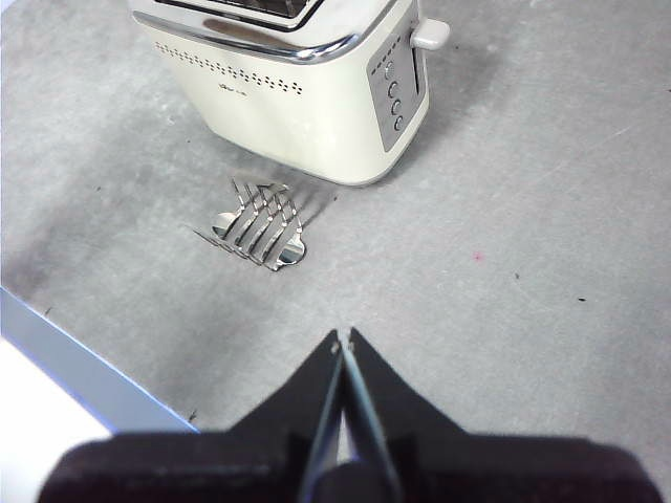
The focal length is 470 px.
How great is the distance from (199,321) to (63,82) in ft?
1.51

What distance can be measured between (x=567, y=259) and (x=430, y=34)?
8.72 inches

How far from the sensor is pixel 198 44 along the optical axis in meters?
0.39

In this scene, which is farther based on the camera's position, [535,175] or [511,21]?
[511,21]

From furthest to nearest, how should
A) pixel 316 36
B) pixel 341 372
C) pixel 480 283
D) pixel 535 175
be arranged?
1. pixel 535 175
2. pixel 480 283
3. pixel 316 36
4. pixel 341 372

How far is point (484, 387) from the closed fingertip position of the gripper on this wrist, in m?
0.29

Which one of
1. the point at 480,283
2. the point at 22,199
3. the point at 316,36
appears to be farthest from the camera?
the point at 22,199

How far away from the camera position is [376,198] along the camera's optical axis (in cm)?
48.0

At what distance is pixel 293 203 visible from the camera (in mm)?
498

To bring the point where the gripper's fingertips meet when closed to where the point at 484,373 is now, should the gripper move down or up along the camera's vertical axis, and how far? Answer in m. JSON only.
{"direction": "down", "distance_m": 0.070}

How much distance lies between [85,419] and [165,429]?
0.276ft

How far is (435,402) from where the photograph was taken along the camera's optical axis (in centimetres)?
38.0

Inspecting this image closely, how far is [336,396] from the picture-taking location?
0.10 m

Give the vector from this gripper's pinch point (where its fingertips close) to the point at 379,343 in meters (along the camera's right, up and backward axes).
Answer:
(0.030, -0.052, -0.289)

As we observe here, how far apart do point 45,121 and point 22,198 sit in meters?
0.13

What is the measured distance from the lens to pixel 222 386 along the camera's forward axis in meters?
0.42

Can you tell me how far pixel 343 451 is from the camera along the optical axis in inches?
9.29

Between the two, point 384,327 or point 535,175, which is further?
point 535,175

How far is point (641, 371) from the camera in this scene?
1.178ft

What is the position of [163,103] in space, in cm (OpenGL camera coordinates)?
(-23.4, 19.0, -61.5)

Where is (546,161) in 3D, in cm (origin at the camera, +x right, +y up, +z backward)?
(19.5, 8.5, -45.7)

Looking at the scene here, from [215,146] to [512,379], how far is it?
408 millimetres

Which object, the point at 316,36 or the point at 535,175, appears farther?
the point at 535,175

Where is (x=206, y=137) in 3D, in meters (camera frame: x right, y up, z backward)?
(-0.166, 0.135, -0.570)

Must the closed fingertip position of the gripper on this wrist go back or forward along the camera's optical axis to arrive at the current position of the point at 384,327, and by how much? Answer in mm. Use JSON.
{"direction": "forward", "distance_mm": 294}

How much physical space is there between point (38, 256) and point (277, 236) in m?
0.29

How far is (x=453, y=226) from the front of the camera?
17.61 inches
